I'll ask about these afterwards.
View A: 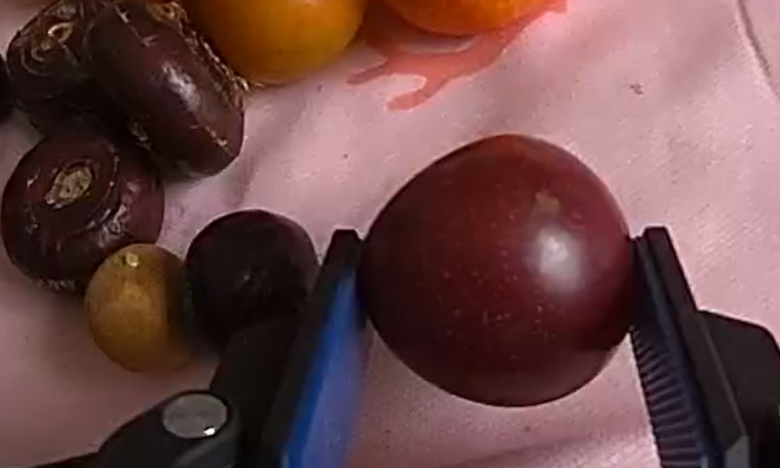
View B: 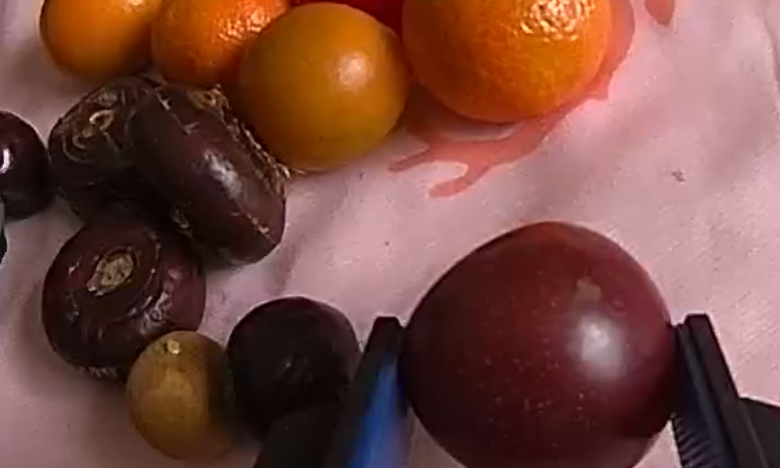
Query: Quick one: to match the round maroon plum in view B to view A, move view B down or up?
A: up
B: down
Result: A
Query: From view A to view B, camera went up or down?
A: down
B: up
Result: B
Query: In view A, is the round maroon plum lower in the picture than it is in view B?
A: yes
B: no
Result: B
